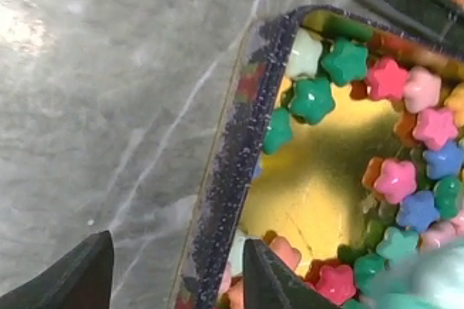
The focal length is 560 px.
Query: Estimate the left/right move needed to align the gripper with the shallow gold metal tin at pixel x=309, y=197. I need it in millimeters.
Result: 64 millimeters right
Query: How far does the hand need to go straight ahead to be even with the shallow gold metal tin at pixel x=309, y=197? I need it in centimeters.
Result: About 10.4 centimeters
